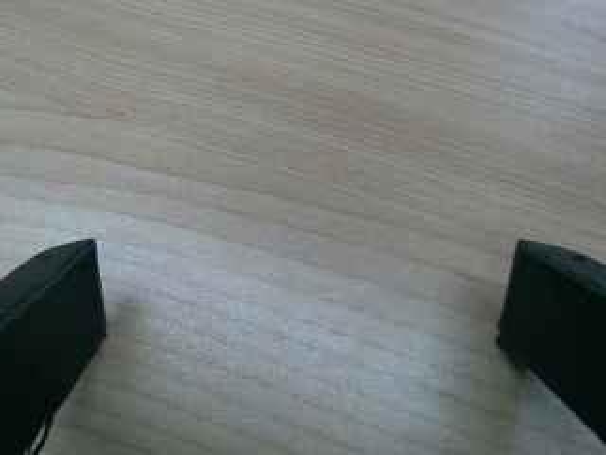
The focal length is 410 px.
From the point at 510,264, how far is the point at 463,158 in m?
0.033

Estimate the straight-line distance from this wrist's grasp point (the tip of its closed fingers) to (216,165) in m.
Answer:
0.033

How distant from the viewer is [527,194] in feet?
0.390

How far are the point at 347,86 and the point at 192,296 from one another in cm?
8.2

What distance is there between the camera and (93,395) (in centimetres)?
8.6

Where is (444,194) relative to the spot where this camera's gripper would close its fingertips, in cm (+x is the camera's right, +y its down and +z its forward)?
(4.0, -1.6, 0.4)

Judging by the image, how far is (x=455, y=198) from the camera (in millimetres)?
117

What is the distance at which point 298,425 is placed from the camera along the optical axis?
0.088 m

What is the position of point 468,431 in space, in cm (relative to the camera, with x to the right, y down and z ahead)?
(3.5, 4.3, 9.1)

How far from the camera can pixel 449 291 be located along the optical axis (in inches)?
4.11

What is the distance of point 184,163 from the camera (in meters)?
0.115

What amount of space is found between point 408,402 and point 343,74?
9.8 centimetres

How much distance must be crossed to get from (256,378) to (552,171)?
10.0 cm

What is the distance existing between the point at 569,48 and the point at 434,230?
9.0 cm

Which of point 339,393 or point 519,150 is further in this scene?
point 519,150

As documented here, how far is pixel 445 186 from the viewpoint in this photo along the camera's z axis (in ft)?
0.388

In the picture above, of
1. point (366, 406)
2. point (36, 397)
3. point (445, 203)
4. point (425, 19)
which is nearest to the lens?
point (36, 397)

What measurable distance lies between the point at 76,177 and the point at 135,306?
43 mm

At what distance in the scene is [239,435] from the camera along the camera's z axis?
8.6 centimetres

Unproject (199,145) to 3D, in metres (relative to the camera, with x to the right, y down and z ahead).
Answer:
(-0.030, -0.024, 0.118)

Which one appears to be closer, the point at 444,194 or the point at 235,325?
the point at 235,325

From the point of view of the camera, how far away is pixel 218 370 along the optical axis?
0.300ft

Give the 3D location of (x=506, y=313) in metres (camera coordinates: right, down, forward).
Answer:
(0.043, 0.018, 0.092)

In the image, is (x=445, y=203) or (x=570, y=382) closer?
(x=570, y=382)

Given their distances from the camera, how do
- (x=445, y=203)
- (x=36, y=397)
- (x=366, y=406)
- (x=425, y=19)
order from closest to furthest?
1. (x=36, y=397)
2. (x=366, y=406)
3. (x=445, y=203)
4. (x=425, y=19)

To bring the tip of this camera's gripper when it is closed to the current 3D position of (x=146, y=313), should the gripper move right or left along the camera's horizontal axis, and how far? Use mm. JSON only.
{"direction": "left", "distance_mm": 35}

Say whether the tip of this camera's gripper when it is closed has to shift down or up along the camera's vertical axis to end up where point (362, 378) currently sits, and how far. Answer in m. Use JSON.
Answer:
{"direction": "down", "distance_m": 0.027}
